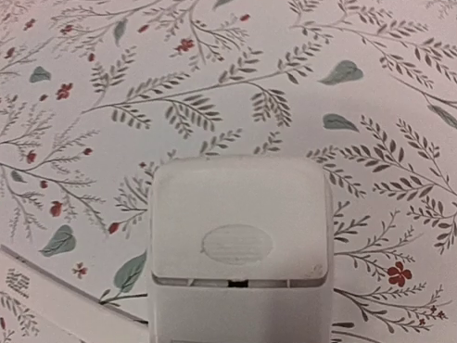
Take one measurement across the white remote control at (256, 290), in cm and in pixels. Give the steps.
Physical size ~ 5.1 cm
Opposite edges: (147, 290), (332, 290)
Size in the image = 332 - 147 = 185 px
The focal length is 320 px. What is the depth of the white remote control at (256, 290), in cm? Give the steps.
Depth = focal length * physical size / size in the image = 320 * 5.1 / 185 = 8.8 cm
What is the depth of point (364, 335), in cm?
15.5
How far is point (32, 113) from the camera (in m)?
0.226
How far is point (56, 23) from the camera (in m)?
0.253
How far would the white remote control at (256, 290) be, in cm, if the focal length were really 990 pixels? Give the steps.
Depth = focal length * physical size / size in the image = 990 * 5.1 / 185 = 27.3 cm
